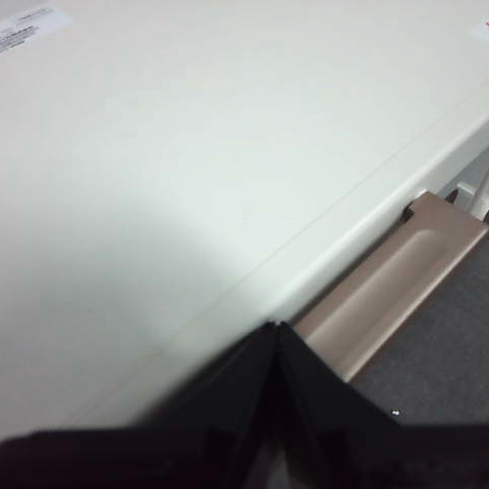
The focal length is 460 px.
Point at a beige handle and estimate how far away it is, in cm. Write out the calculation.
Position in the image: (390, 280)
Opposite edges: (369, 258), (418, 306)
Apparent size = sqrt((418 - 369)**2 + (306 - 258)**2) = 69 px
Actual size ~ 2.2 cm
Depth = focal length * actual size / apparent size = 460 * 2.2 / 69 = 14.7 cm
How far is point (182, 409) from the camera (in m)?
0.085
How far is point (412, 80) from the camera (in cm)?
18.9
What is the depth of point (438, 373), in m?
0.329
